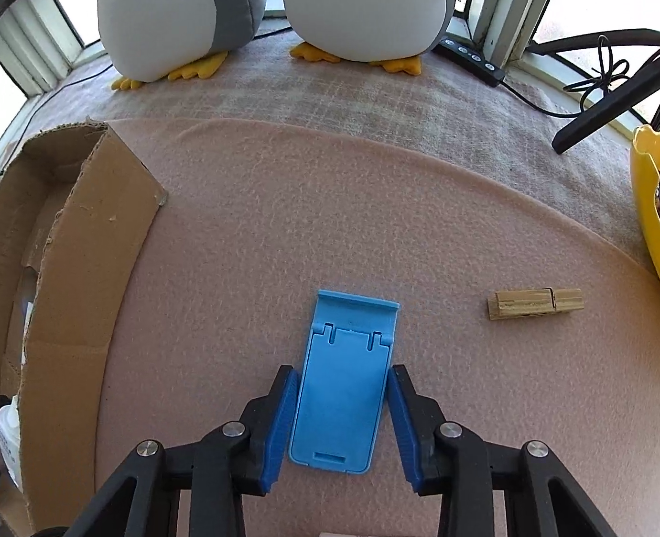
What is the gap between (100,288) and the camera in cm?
11.5

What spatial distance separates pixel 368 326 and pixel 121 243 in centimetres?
13.1

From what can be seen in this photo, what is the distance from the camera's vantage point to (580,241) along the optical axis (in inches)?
5.32

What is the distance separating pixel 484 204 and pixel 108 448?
25.7cm

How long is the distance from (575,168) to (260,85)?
24.5 centimetres

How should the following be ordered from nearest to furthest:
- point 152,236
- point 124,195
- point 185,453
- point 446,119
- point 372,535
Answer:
point 185,453 → point 372,535 → point 124,195 → point 152,236 → point 446,119

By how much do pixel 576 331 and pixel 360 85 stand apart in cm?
21.0

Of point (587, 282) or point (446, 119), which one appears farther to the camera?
point (446, 119)

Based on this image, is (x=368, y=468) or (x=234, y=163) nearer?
(x=368, y=468)

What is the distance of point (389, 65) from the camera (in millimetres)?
183

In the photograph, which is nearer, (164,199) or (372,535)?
(372,535)

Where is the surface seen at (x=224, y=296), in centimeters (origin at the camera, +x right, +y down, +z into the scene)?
(-5.1, 1.2, 13.6)

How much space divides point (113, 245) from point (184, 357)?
2.69 inches

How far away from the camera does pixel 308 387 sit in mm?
113

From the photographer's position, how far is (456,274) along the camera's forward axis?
0.436 ft

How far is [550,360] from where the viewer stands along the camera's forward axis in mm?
116

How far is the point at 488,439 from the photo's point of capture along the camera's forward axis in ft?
0.35

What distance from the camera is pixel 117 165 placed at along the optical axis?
0.11 metres

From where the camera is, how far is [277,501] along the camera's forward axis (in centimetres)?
10.3

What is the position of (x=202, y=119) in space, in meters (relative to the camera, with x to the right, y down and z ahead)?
(-0.090, -0.107, 0.177)

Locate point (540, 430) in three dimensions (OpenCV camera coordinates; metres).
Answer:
(0.107, 0.079, 0.104)

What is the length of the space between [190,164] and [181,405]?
13.9cm

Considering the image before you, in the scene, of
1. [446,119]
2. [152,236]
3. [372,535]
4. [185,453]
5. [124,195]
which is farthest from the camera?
[446,119]
